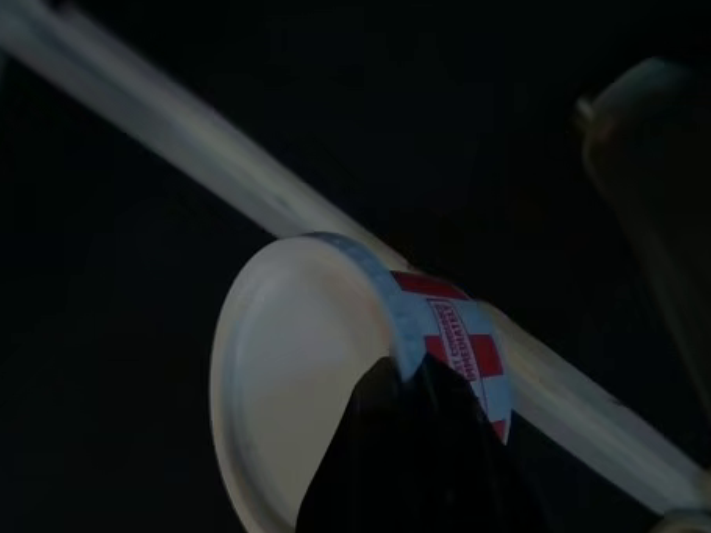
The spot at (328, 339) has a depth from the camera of 14.0cm.
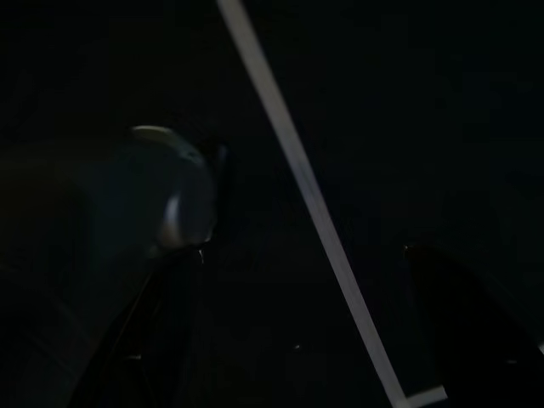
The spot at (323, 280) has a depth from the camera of 56.1cm.
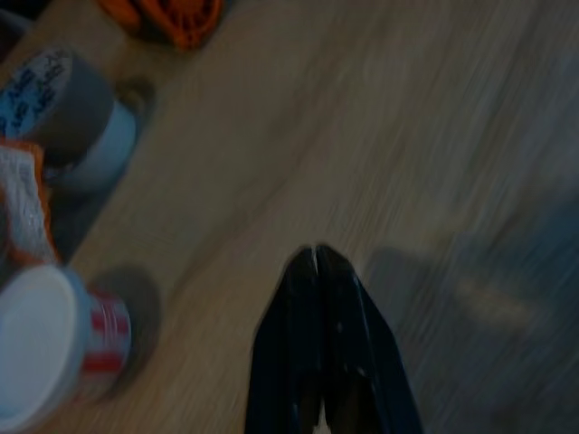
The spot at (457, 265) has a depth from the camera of 13.2cm.
